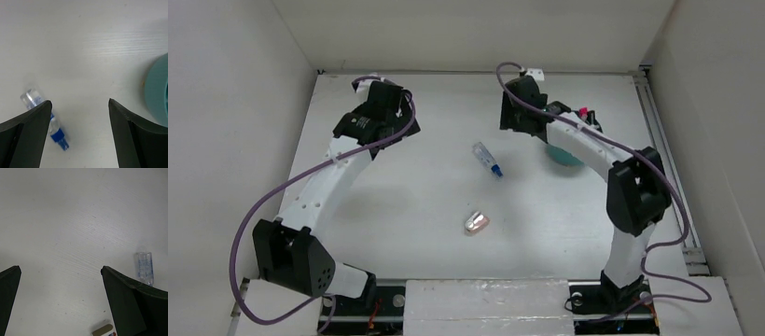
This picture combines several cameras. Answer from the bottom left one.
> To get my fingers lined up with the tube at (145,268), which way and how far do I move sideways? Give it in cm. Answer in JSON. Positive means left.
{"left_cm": -20.9}
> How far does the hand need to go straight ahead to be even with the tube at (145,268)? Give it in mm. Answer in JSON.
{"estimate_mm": 109}
